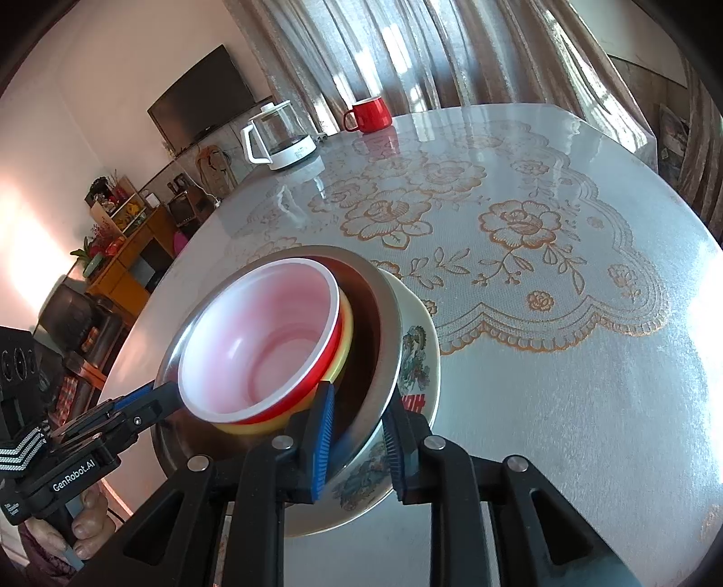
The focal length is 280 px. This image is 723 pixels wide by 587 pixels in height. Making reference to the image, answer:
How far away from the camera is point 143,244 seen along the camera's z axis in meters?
2.149

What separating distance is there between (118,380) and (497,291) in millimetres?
538

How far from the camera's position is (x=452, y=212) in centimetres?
27.2

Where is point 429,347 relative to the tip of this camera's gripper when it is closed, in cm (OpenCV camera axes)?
(3.9, -2.0, 1.3)

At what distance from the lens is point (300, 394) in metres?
0.115

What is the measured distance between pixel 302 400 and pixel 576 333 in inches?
7.18

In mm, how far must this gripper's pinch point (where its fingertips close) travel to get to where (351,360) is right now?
16

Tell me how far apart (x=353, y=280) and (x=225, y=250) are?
1.166 ft

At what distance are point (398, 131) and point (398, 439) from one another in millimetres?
642

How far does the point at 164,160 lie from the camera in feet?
6.108

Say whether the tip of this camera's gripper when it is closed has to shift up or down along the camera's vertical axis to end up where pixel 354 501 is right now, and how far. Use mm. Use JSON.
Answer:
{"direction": "down", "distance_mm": 48}

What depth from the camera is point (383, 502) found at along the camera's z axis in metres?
0.135

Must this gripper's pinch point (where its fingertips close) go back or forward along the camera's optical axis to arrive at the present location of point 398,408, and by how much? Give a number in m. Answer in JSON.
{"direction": "back", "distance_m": 0.032}

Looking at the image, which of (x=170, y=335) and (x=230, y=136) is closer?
(x=170, y=335)

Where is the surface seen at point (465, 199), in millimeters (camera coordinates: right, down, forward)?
(127, -134, 280)

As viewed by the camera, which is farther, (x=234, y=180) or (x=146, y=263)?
(x=146, y=263)

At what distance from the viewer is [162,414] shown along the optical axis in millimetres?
133

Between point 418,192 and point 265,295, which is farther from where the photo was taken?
point 418,192

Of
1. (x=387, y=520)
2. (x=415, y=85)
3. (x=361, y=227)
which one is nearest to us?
(x=387, y=520)

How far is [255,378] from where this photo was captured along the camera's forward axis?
0.183 meters

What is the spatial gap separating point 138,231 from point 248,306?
2938 mm

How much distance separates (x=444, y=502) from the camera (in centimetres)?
5.3

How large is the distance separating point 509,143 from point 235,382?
50.2cm

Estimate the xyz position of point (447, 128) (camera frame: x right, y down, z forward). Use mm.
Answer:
(194, -390, 456)

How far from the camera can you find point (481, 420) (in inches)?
5.69

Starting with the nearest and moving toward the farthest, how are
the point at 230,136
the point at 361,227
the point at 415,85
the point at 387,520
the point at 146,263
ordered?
the point at 387,520, the point at 361,227, the point at 415,85, the point at 230,136, the point at 146,263

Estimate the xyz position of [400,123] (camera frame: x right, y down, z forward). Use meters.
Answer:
(0.115, -0.476, 0.560)
